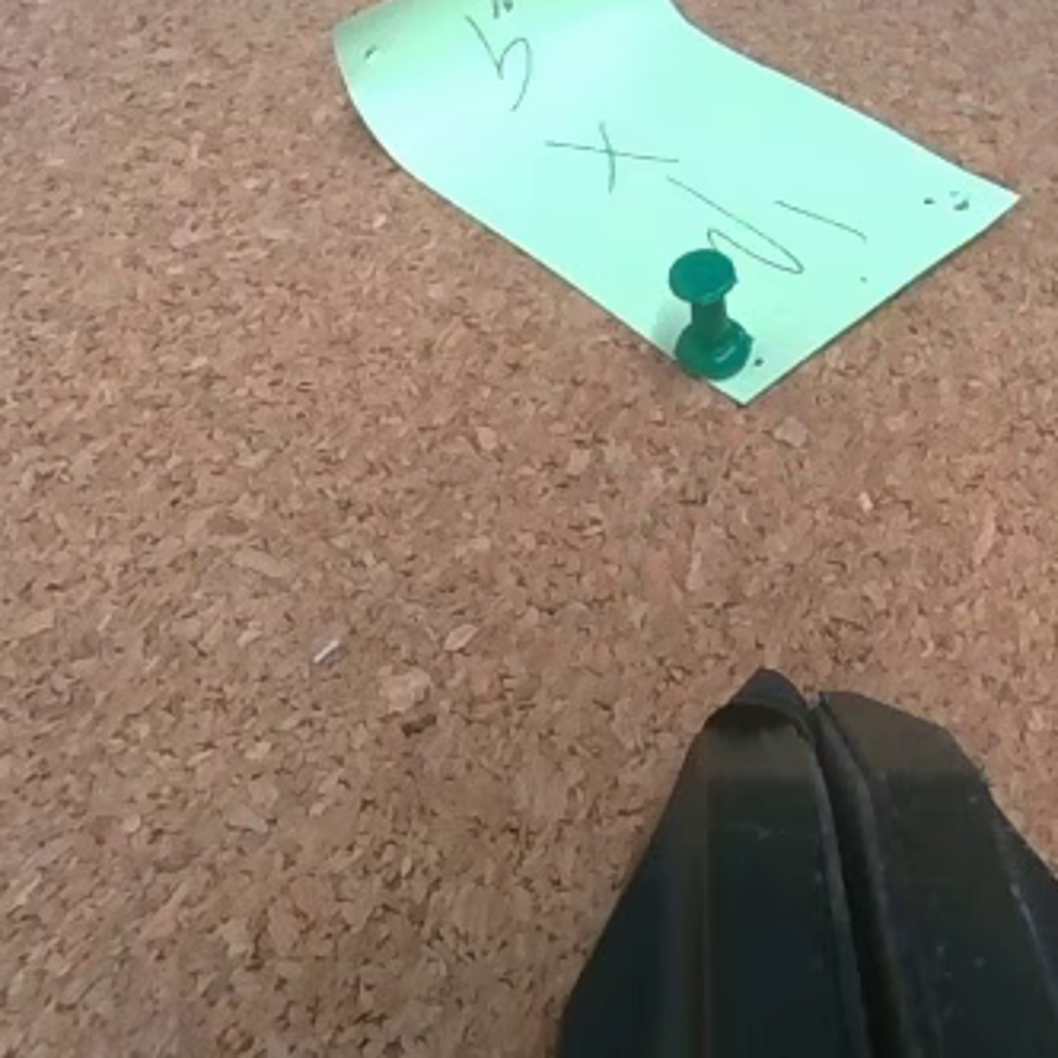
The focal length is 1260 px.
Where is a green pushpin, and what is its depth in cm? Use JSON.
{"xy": [709, 317], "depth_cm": 12.9}
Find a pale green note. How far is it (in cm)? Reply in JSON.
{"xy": [642, 138], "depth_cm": 15.8}
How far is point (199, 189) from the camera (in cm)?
14.6
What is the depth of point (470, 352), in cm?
13.2
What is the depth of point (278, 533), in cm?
11.6
